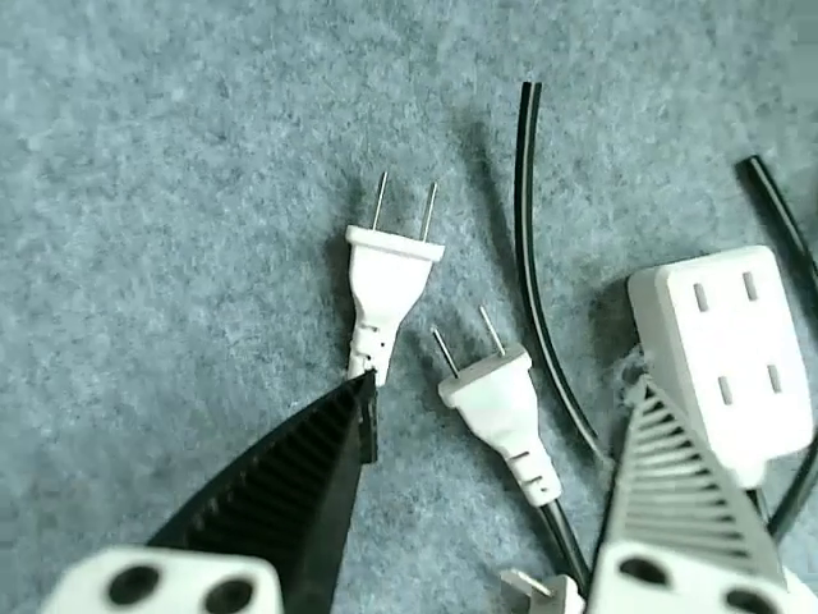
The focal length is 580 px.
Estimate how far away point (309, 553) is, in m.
0.084
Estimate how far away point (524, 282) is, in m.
0.144
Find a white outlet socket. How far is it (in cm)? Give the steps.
Location: (726, 354)
Opposite edges: (698, 257), (756, 489)
Apparent size = sqrt((756 - 698)**2 + (489 - 257)**2) = 239 px
True size ~ 5.5 cm
Depth = focal length * true size / apparent size = 580 * 5.5 / 239 = 13.3 cm
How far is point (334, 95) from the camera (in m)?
0.146
